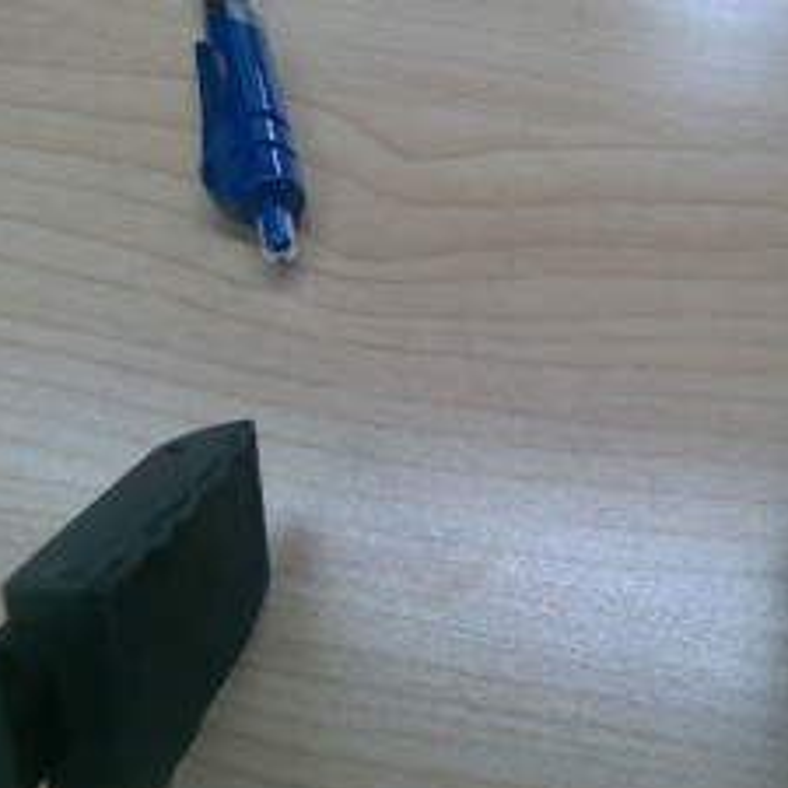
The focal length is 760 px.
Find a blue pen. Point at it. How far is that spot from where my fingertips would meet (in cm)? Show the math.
Where the fingertips would meet: pixel (559, 478), depth ≈ 11.2 cm
Blue pen: pixel (250, 162), depth ≈ 12.5 cm
Forward = object depth − fingertip depth = 12.5 − 11.2 = 1.3 cm
Right of the fingertips ≈ -5.0 cm
Down from the fingertips ≈ -5.1 cm
Distance = √(forward² + right² + down²) = √(1.3² + (-5.0)² + (-5.1)²) = 7.3 cm
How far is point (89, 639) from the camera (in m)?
0.06
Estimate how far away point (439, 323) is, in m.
0.12
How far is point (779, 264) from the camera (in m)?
0.13
